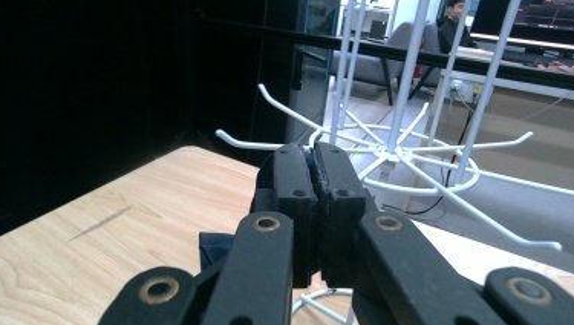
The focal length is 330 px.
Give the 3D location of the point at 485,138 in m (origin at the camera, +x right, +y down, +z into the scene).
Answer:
(0.808, -0.097, 1.358)

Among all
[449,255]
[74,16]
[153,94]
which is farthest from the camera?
[153,94]

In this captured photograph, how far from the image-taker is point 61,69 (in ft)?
3.220

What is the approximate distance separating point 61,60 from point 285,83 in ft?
2.659

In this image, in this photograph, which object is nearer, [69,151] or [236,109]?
[69,151]

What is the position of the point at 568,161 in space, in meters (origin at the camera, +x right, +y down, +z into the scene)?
(1.074, -0.003, 1.280)

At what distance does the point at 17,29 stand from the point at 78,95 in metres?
0.244

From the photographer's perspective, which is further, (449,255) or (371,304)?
(449,255)

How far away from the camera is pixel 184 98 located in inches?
56.72

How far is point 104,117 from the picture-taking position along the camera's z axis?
3.816 ft

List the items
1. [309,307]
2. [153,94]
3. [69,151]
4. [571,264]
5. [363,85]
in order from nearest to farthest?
[309,307], [69,151], [153,94], [571,264], [363,85]

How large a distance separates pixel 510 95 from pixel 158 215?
4.369 feet

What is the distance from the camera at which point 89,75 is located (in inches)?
41.93

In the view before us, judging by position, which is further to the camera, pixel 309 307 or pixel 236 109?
pixel 236 109

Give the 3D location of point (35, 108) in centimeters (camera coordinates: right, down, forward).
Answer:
(-73.3, -15.9, 94.8)

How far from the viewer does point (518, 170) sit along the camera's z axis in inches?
54.03

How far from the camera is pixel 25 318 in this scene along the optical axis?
0.303m

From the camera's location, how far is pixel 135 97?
1250 millimetres

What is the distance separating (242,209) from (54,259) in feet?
0.752

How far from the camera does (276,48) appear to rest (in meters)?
1.309

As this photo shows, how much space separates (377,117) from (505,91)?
1.635 m

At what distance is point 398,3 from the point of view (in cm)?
355.4

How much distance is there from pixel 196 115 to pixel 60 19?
65.4cm
